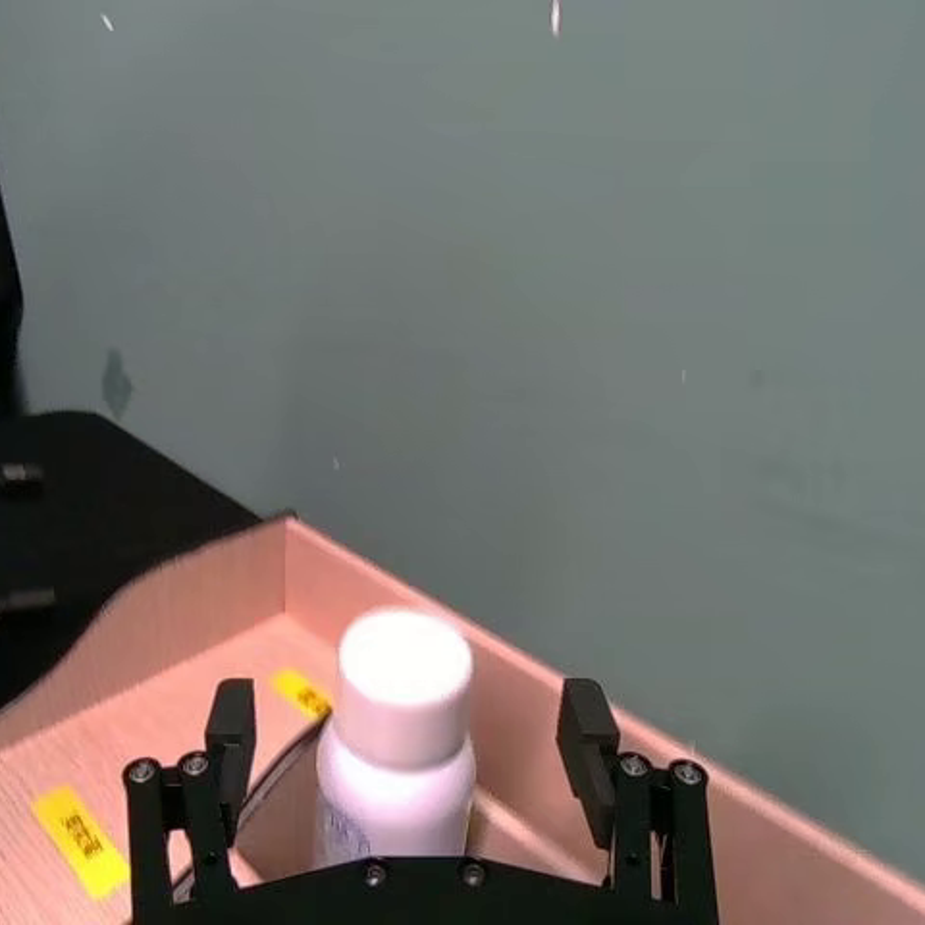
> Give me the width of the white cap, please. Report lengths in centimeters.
3.1 cm
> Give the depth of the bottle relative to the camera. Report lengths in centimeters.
18.8 cm
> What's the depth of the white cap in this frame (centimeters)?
19.0 cm
